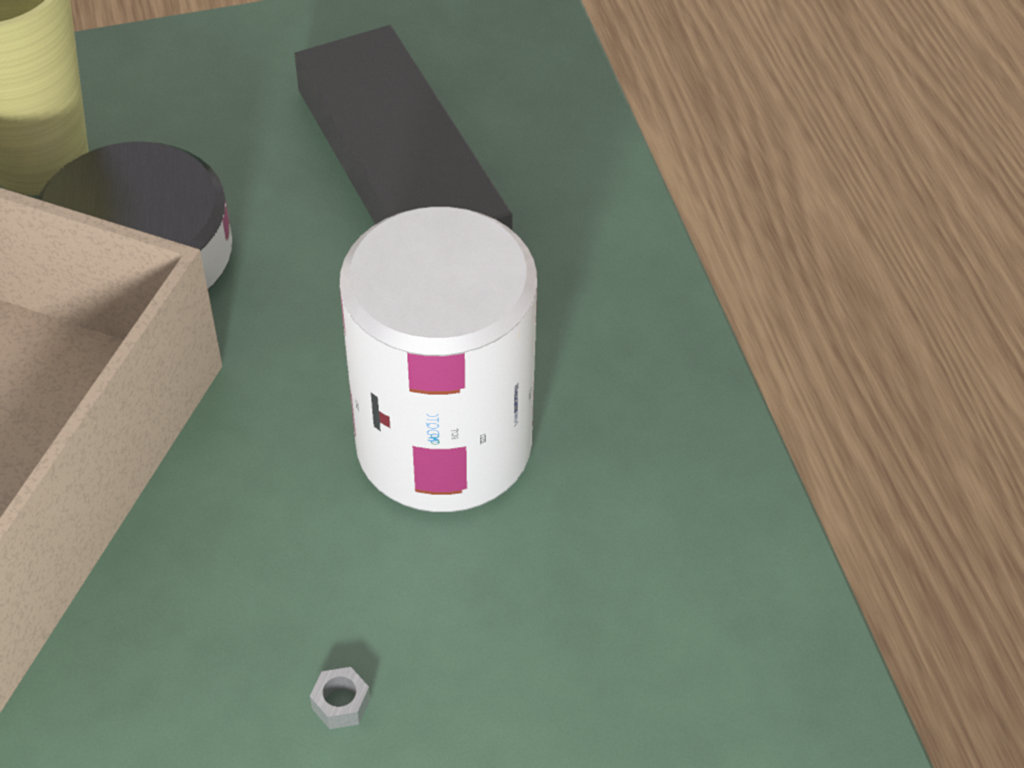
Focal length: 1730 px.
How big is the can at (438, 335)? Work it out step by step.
True size ≈ 12.5 cm
Edges: (438, 207), (438, 511)
Size in the image = 511 − 207 = 304 px
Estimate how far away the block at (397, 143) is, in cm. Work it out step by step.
True size ≈ 5.5 cm
Edges: (348, 176), (446, 113)
Size in the image = √((446 − 348)² + (176 − 113)²) = 117 px
Depth = focal length × true size / size in the image = 1730 × 5.5 / 117 = 81.3 cm
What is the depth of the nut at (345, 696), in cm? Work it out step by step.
True size ≈ 2.2 cm
Edges: (311, 702), (369, 693)
Size in the image = √((369 − 311)² + (702 − 693)²) = 59 px
Depth = focal length × true size / size in the image = 1730 × 2.2 / 59 = 64.5 cm
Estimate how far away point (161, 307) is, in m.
0.680
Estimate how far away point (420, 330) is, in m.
0.627
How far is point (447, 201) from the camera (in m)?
0.783
